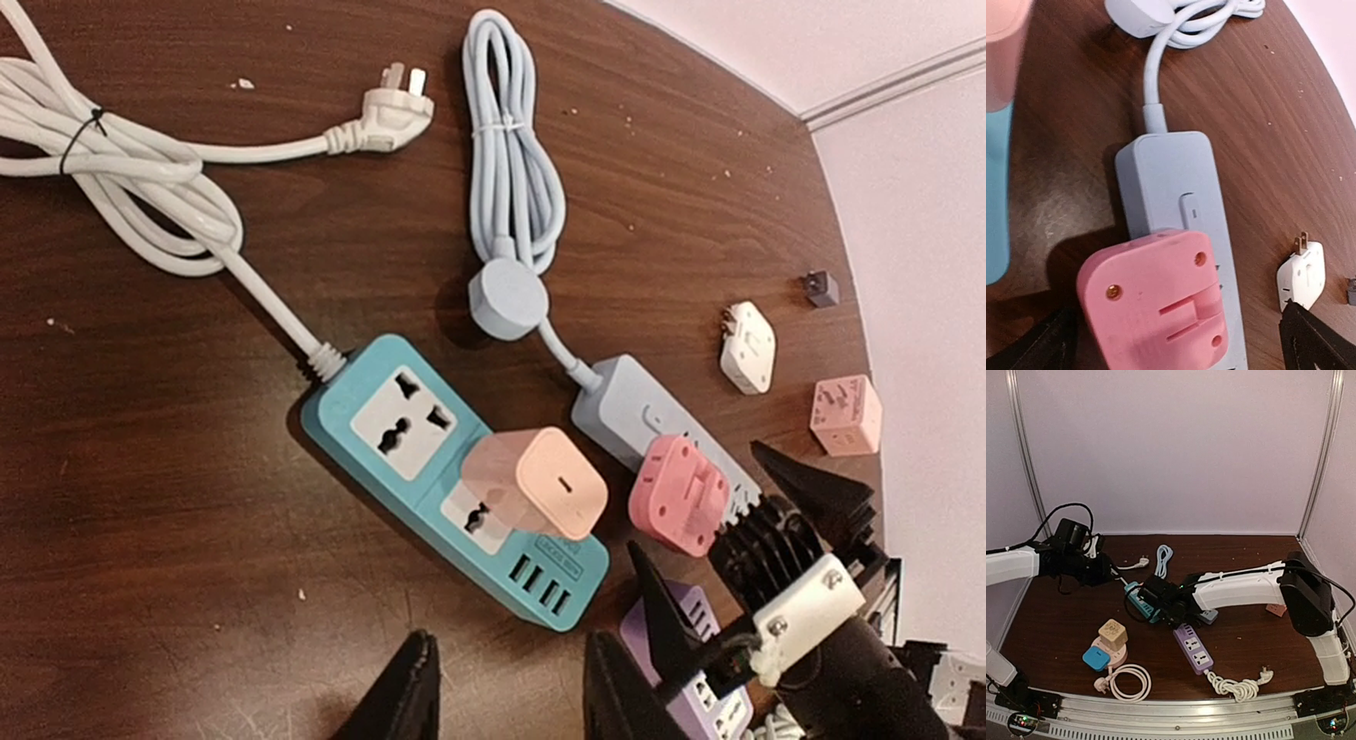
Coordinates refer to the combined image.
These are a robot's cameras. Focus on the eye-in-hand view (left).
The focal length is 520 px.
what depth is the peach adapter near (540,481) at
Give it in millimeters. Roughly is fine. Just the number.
179

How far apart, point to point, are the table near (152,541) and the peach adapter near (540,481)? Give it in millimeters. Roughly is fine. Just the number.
152

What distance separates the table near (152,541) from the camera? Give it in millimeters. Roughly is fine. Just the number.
164

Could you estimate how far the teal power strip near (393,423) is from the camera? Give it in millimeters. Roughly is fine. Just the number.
196

